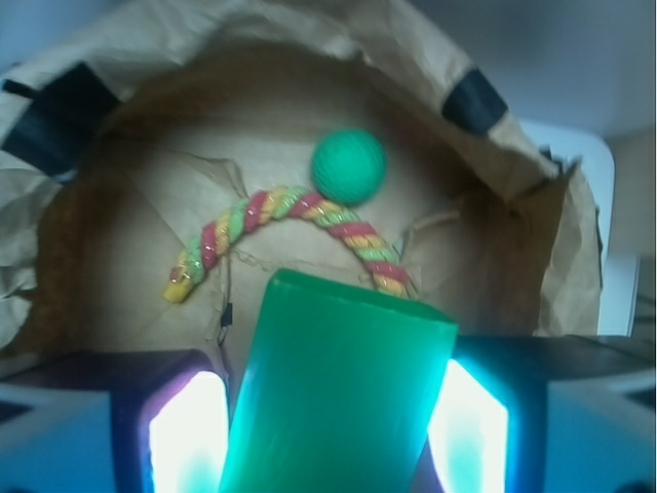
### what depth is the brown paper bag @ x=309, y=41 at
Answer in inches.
4.8

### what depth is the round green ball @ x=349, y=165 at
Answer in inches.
6.9

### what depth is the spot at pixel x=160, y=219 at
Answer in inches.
7.8

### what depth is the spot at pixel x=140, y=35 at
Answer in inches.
4.3

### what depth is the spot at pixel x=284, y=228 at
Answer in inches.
8.0

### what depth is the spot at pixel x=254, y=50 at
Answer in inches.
5.3

